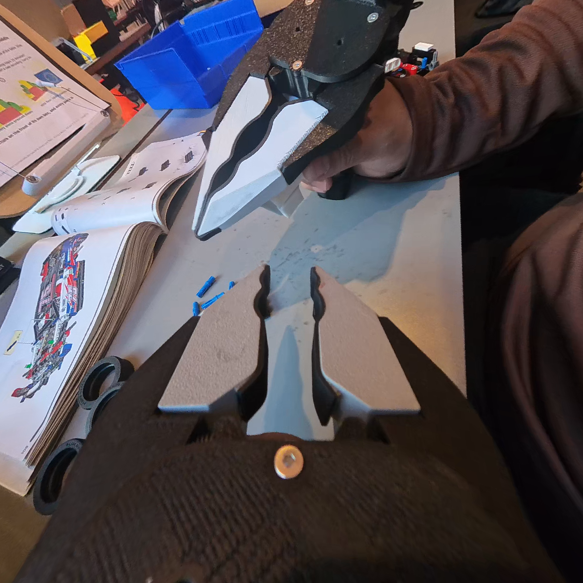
Measure the straight-line distance from the partly built model at (x=413, y=63) to the open instruction booklet at (x=63, y=315). Answer in cm.
Roughly 49.2 cm in a straight line.
camera to pixel (x=6, y=385) distance pls
Answer in cm.
24.2 cm, roughly.
Tell me the distance from the viewpoint to the open instruction booklet at (x=63, y=315). Answer in cm.
Looks like 25.8 cm.
Which one is farther, camera-wise: pixel (x=204, y=132) or the partly built model at (x=413, y=63)?
Pixel (x=204, y=132) is more distant.
Between pixel (x=39, y=100) and pixel (x=467, y=58), which is nearer the lens?
It's pixel (x=467, y=58).
